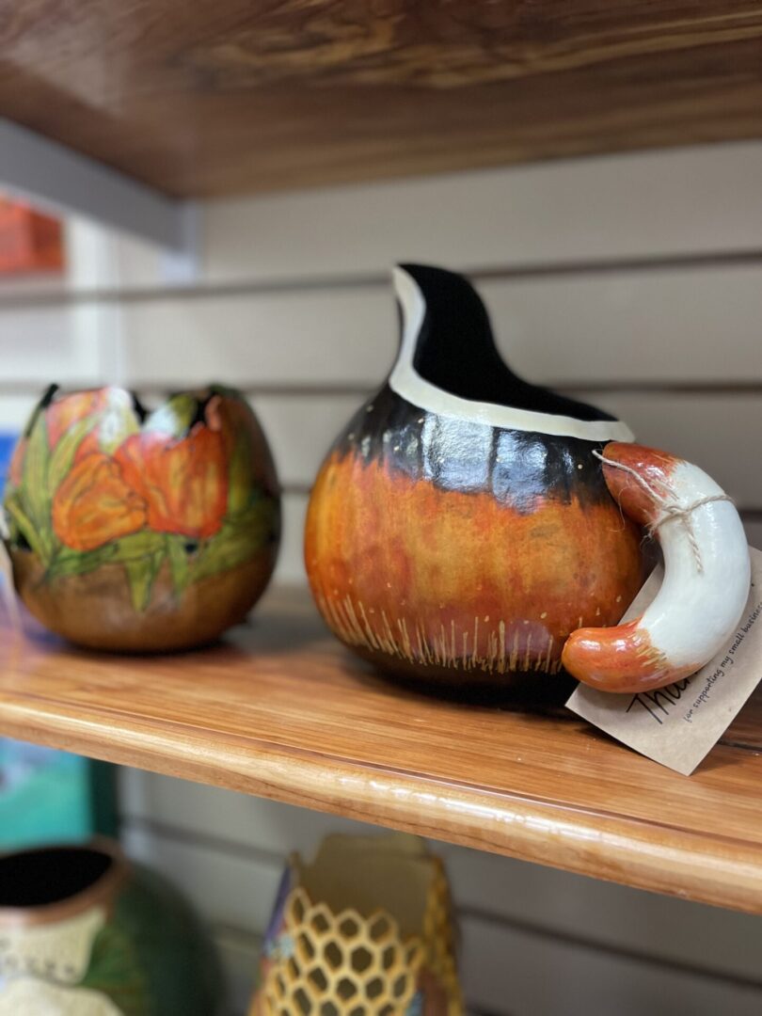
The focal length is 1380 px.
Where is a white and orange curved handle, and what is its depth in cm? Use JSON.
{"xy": [686, 580], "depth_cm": 61.3}
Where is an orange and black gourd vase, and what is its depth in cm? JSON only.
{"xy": [467, 509], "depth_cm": 65.3}
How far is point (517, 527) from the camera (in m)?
0.648
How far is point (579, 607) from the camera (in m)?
0.648
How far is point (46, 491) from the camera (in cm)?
76.3
